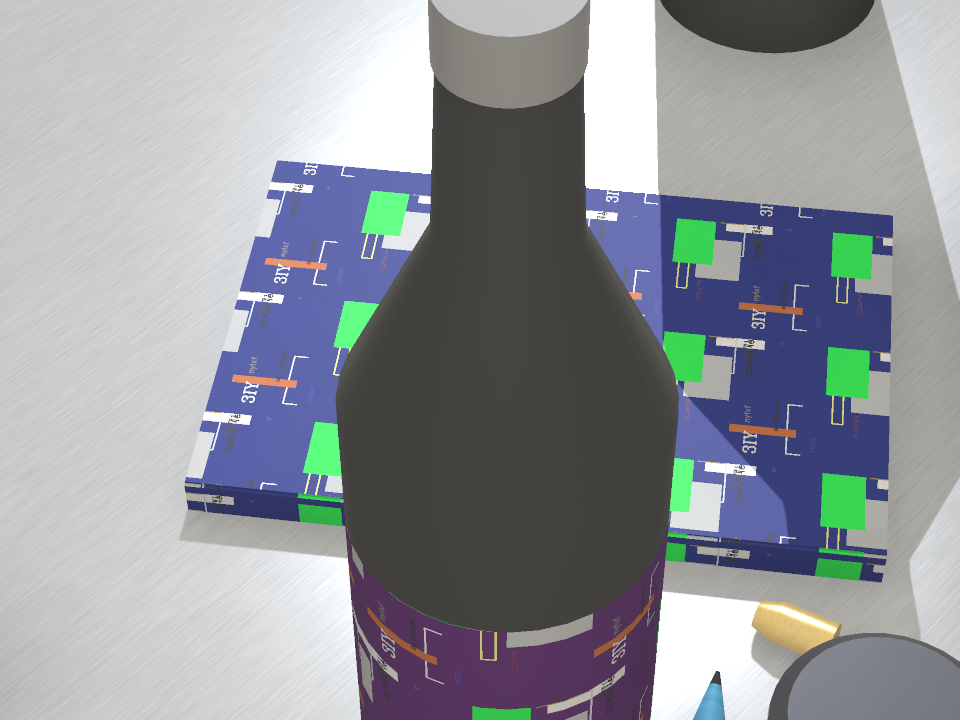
- pixel (x=838, y=320) distance to camera: 74.4 cm.
- pixel (x=538, y=702) depth: 51.7 cm.
- pixel (x=698, y=550)–pixel (x=480, y=153) distance: 29.3 cm.
